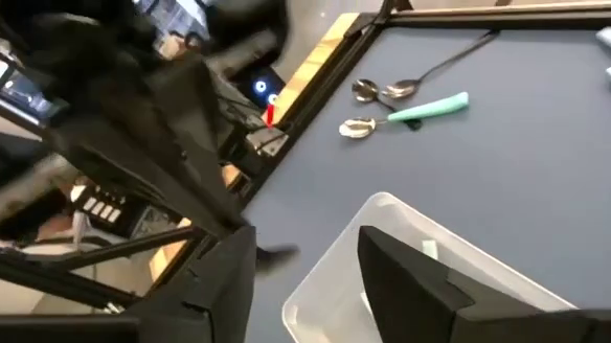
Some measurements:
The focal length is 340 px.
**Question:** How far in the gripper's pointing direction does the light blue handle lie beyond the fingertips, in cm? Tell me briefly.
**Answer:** About 36.3cm.

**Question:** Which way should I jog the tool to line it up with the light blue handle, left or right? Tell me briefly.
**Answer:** The answer is right.

